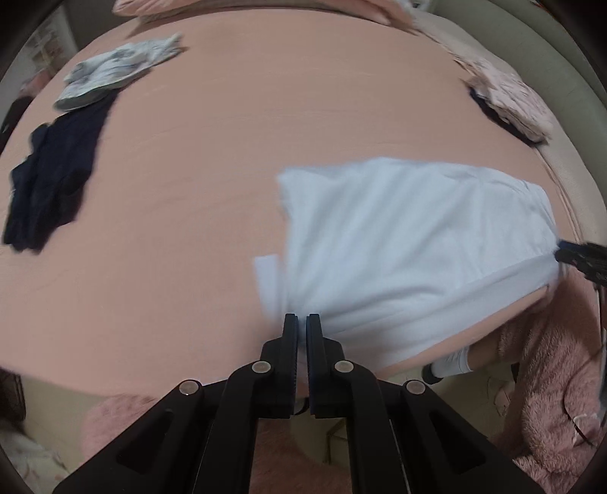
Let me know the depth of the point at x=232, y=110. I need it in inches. 8.4
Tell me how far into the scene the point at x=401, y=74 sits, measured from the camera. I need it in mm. 282
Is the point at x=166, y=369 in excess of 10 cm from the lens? Yes
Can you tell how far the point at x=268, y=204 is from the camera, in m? 0.181
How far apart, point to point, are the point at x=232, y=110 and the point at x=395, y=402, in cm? 28.2
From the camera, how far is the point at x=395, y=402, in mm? 66
